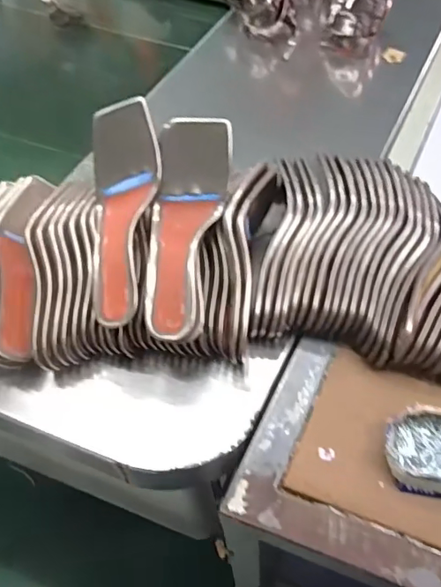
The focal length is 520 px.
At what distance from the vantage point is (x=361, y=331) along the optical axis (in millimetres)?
531

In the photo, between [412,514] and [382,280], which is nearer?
[412,514]

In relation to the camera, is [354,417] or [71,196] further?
[71,196]

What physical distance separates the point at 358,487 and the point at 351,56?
2.609 ft

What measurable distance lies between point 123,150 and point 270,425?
0.326 metres

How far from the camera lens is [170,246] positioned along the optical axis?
55.5cm

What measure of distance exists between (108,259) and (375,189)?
1.018 feet

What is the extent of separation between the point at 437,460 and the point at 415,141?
20.27 inches

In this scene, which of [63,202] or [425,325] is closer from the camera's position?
[425,325]

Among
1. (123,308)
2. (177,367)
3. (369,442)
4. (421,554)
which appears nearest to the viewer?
(421,554)

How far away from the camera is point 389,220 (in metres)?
0.586

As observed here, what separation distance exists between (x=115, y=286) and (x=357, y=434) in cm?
28.1

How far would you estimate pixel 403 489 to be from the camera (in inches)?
17.54

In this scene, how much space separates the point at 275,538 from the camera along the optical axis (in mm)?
446

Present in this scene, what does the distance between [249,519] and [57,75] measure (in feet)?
3.256

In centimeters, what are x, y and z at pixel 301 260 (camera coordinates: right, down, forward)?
(9.0, -3.3, 57.2)

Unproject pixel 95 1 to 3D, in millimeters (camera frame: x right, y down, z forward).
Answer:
(-267, -633, 1311)

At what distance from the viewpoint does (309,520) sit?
43.9 centimetres

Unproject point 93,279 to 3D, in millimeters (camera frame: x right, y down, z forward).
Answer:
(-129, -9, 563)

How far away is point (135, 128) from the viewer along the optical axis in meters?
0.582

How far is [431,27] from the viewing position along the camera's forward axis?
1025mm

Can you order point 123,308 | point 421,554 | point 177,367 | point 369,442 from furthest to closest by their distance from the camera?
point 177,367, point 123,308, point 369,442, point 421,554

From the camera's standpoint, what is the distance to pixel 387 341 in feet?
1.671
